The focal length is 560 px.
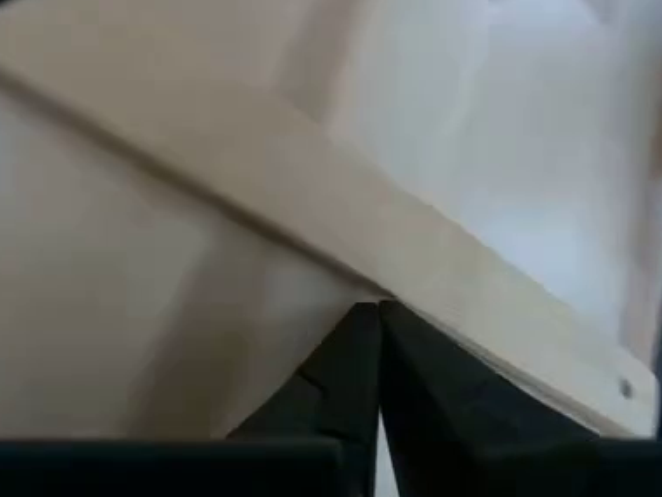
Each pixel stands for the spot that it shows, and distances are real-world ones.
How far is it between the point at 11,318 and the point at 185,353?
0.98 inches

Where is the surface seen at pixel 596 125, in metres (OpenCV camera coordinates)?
(0.076, -0.035, 0.160)

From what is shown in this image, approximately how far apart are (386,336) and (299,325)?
1.9cm

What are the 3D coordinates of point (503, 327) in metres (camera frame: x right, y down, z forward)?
(0.038, 0.017, 0.124)

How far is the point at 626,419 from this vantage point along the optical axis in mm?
144

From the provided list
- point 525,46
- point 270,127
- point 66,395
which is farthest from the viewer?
point 525,46

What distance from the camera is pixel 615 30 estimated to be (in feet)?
0.575

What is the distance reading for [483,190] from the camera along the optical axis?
132 mm

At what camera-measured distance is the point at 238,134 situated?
0.315ft

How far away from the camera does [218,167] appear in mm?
92

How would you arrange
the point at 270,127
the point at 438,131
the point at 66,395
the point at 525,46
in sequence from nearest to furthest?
the point at 66,395
the point at 270,127
the point at 438,131
the point at 525,46

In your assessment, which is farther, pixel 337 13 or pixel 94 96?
pixel 337 13

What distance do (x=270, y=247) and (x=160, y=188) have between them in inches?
0.86

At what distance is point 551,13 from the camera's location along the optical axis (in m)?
0.157

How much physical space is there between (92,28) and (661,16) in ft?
0.626

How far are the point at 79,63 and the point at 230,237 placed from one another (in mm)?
35

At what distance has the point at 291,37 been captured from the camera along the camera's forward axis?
4.15 inches

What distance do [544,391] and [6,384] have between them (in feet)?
0.358

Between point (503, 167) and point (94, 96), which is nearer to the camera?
point (94, 96)

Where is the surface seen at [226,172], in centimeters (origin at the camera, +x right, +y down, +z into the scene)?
(-1.7, -1.3, 9.4)

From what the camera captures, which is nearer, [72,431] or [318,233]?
[72,431]

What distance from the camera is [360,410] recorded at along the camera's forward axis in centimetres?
6.5

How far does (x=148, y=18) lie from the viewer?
85 mm
